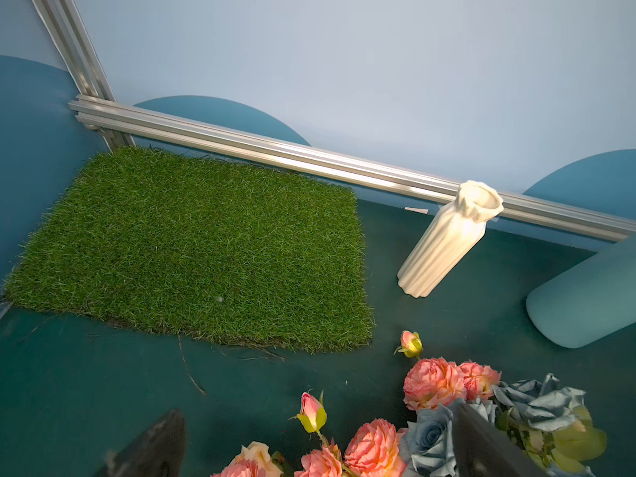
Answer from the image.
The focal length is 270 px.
In camera coordinates, the spot at pixel (24, 432) has a depth of 25.8 centimetres.
In camera coordinates, the spot at pixel (249, 239) has a depth of 41.7 centimetres.
In camera coordinates, the spot at pixel (360, 375) has a depth of 33.4 centimetres.
In camera coordinates, the spot at pixel (479, 120) has a depth of 42.0 centimetres.
In camera coordinates, the spot at pixel (437, 330) has a depth of 38.6 centimetres.
In camera coordinates, the spot at pixel (577, 161) has a depth of 43.7 centimetres.
In camera coordinates, the spot at pixel (526, 215) has a depth of 45.0 centimetres.
The Euclidean distance from the spot at pixel (437, 330) to the spot at pixel (24, 432) measures 49.7 centimetres.
